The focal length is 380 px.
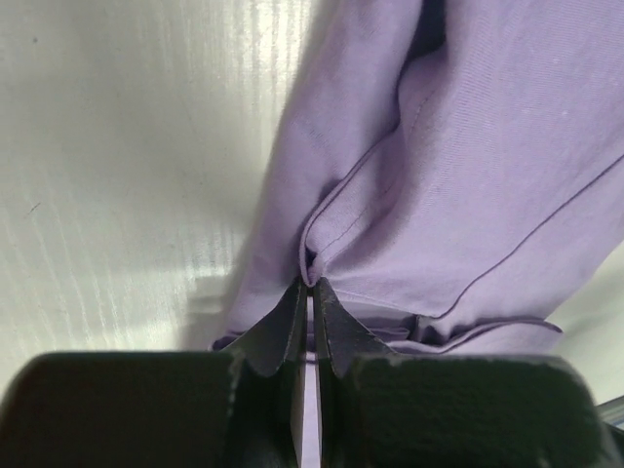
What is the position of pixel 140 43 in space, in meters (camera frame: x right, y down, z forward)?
(-0.042, -0.049, 0.094)

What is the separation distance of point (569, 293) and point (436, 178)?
16.8 centimetres

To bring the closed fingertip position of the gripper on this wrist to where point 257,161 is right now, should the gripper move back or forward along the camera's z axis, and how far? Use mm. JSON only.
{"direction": "back", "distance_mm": 25}

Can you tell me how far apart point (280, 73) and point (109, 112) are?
48mm

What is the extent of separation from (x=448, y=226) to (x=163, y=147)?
11.4 centimetres

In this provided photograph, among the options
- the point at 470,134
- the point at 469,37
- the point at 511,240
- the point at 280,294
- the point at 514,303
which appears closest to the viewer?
the point at 469,37

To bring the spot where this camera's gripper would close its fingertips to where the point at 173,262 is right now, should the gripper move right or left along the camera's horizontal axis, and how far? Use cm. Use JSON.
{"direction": "left", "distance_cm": 4.8}

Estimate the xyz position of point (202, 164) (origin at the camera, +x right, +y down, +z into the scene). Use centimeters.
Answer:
(-3.4, -2.4, 11.8)

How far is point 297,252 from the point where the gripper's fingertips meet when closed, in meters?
0.014

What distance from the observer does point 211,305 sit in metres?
0.154

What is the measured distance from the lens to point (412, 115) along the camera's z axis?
12.7 cm

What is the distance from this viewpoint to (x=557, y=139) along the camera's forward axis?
16.0cm

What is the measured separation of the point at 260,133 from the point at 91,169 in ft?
0.163

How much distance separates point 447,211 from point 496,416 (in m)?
0.131

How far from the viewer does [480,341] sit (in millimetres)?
234

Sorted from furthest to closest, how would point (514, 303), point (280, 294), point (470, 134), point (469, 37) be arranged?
point (514, 303) → point (280, 294) → point (470, 134) → point (469, 37)

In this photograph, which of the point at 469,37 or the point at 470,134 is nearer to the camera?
the point at 469,37

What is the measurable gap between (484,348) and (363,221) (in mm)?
148

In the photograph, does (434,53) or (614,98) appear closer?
(434,53)

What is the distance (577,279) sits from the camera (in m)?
0.230

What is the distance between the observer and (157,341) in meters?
0.157

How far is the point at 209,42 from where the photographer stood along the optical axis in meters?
0.099

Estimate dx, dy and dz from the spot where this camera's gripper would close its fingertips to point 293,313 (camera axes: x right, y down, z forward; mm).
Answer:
(-3, 2, -46)

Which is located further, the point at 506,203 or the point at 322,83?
the point at 506,203

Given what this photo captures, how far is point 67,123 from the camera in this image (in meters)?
0.099

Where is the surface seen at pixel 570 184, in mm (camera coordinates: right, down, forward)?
(121, -27, 176)

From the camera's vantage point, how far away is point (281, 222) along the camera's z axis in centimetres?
14.2
